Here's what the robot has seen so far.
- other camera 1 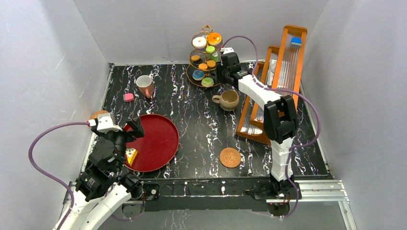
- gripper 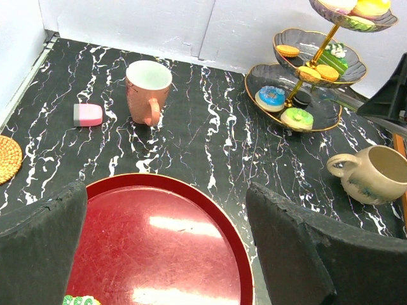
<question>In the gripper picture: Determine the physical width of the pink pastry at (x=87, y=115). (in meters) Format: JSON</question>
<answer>{"answer_m": 0.053}</answer>
